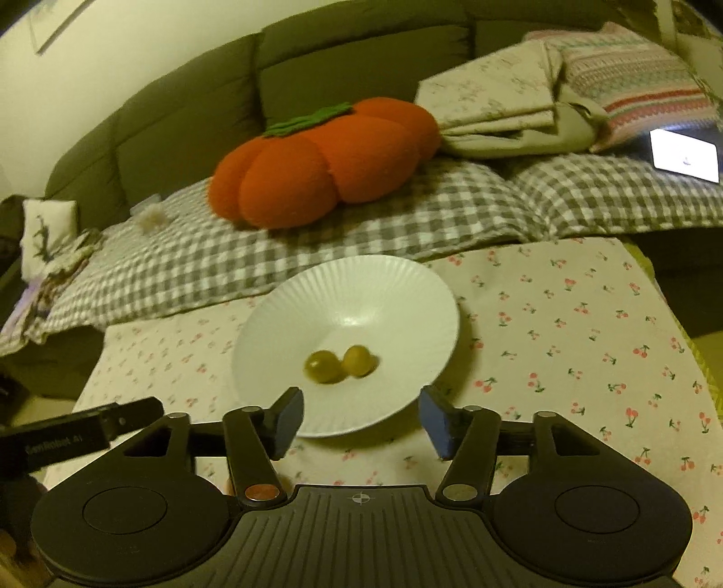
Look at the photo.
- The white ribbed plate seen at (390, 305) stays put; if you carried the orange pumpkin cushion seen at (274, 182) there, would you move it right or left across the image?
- right
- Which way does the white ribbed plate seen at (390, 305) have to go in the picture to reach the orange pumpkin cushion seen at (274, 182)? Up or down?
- up
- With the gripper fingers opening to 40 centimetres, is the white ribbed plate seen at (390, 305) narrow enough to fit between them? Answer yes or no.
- yes
